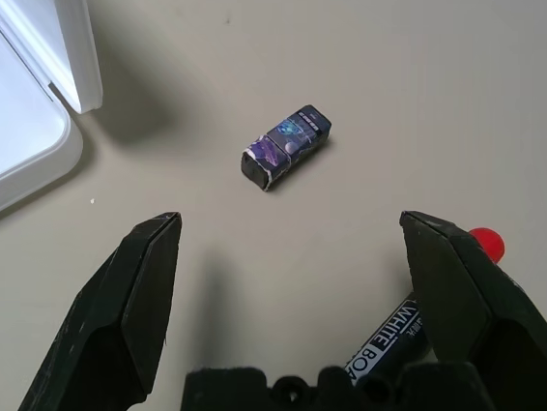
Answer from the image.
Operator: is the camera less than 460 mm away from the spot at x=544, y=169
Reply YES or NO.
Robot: YES
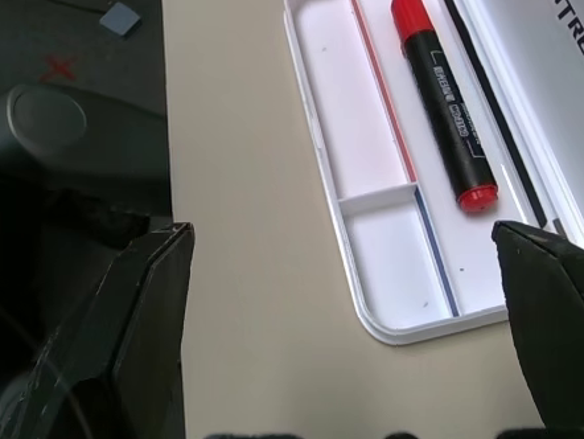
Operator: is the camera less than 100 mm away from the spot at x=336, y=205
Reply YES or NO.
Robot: NO
